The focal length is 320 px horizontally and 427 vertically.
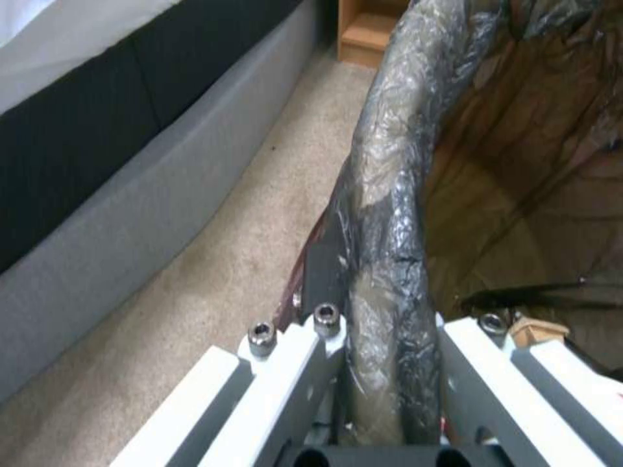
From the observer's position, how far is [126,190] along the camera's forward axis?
49.2cm

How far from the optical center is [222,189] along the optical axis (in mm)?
709

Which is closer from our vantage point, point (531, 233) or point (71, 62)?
point (531, 233)

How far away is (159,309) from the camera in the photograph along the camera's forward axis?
0.58 meters

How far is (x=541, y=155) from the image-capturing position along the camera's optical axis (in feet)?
0.76

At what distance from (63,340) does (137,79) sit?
13.36 inches

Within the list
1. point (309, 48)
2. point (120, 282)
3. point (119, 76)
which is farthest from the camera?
point (309, 48)

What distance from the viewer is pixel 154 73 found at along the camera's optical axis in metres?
0.49

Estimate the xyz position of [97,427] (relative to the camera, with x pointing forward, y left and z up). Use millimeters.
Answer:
(476, 325, -216)

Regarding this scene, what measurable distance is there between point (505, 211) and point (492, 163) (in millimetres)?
43

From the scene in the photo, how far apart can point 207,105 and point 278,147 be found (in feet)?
0.85

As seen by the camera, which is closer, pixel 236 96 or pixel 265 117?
pixel 236 96

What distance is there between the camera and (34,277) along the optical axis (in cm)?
42.6

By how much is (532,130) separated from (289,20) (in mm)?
733

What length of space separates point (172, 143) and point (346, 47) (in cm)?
71.3

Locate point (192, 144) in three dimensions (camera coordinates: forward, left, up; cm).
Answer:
(57.2, 21.6, 12.6)

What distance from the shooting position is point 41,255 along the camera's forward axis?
0.42 metres

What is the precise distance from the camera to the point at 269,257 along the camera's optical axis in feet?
2.12

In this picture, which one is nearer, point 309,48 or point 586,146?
point 586,146

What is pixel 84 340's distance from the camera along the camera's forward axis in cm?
55.1

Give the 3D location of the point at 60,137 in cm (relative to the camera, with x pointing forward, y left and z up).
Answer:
(39.5, 31.7, 9.5)

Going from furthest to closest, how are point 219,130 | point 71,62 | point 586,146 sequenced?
point 219,130 > point 71,62 > point 586,146

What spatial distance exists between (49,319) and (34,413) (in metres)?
0.12
